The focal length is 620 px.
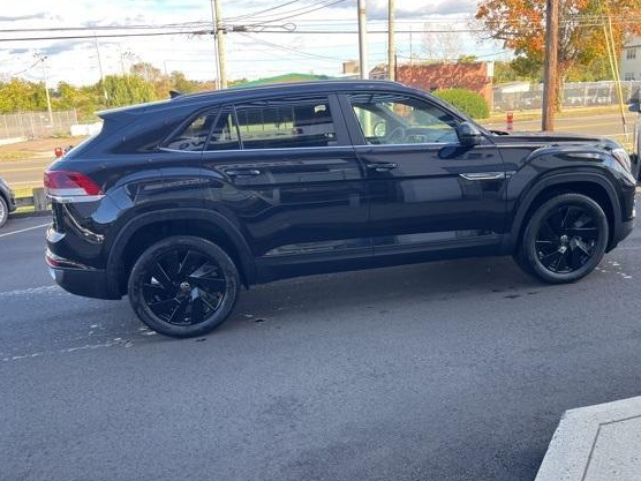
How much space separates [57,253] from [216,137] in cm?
152

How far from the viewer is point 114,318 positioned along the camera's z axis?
5582mm

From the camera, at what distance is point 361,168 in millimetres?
4946

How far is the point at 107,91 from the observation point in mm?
59931

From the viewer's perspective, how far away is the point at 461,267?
640cm

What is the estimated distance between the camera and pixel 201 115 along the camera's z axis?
190 inches

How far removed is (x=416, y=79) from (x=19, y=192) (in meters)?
35.4

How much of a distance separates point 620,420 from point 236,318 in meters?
3.21

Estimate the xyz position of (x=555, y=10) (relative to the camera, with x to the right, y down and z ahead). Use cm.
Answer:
(596, -583, 1561)

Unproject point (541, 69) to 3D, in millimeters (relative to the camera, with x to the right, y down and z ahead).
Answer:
(15890, -12280, 44180)

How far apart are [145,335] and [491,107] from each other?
1778 inches

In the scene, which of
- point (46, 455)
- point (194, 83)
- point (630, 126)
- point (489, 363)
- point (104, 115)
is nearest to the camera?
point (46, 455)

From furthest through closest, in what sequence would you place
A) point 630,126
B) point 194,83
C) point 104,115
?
point 194,83, point 630,126, point 104,115

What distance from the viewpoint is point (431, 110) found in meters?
5.23

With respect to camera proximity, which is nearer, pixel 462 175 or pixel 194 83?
pixel 462 175

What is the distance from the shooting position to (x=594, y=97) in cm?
4863

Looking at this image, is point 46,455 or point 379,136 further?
point 379,136

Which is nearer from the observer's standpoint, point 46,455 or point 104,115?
point 46,455

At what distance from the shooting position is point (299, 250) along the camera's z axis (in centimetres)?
499

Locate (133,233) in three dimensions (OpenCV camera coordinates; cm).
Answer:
(-142, -5, 470)

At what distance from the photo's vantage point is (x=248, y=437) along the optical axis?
3.47 m

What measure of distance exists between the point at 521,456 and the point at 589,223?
3.08 meters

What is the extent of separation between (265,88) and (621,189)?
10.9 ft
